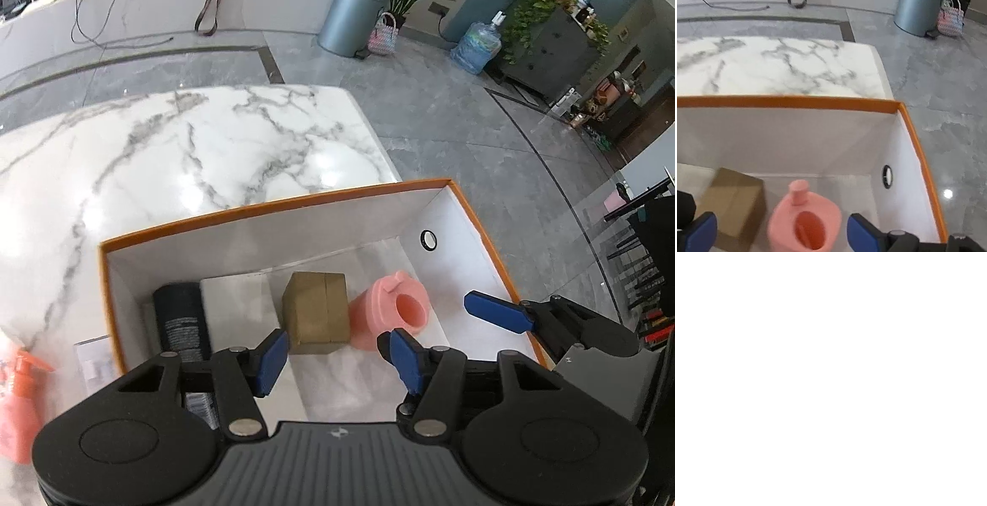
1. does the camera sit more than 0.08m from the pink cup-like container at (806, 233)
Format: JSON
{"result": true}
2. Can you tell how far pixel (973, 103) is from the camera, in meters? Roughly is fine. Format: JSON
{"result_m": 1.19}
3. Range to the orange-rimmed box at (742, 102), in meters? Roughly is fine. Format: JSON
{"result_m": 0.22}
4. In the actual world, the pink cup-like container at (806, 233) is how far from the orange-rimmed box at (742, 102), in meters? Roughly is fine. Format: JSON
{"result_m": 0.12}
